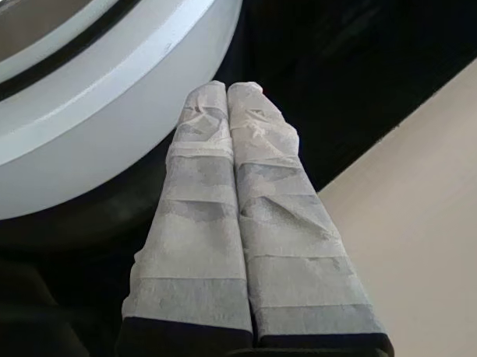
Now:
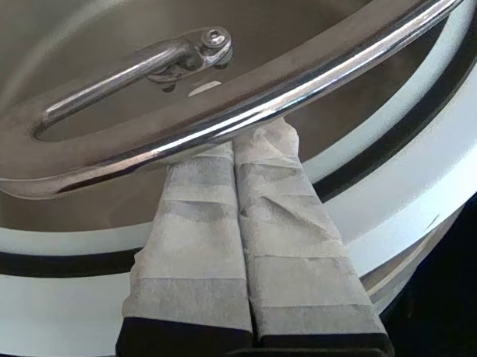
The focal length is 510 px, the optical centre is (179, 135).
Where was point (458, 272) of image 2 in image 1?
[266, 60]
